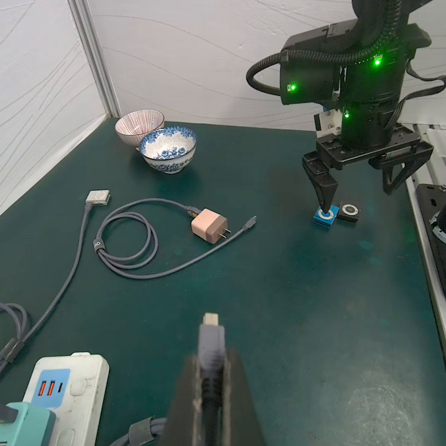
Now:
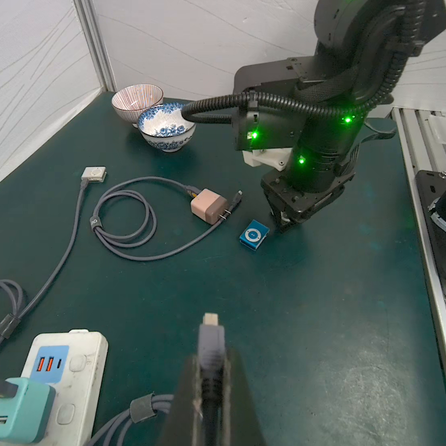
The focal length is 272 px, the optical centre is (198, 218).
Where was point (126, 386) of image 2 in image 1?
[126, 410]
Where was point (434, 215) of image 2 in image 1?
[436, 228]
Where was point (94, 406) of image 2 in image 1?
[94, 431]
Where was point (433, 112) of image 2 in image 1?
[431, 125]
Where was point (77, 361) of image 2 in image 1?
[77, 385]
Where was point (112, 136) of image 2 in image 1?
[115, 161]
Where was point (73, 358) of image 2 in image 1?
[74, 382]
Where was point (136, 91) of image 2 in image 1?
[138, 117]
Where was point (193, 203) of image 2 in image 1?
[194, 222]
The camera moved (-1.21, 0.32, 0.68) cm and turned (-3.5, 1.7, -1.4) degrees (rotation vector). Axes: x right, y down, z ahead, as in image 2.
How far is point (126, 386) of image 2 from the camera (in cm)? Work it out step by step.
In image 1: (126, 410)
Lens distortion: small, but non-square pixels can throw off triangulation
Depth by eye ≈ 29.3 cm
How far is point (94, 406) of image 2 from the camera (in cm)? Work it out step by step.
In image 1: (94, 431)
Lens distortion: small, but non-square pixels can throw off triangulation
Depth by eye ≈ 27.3 cm
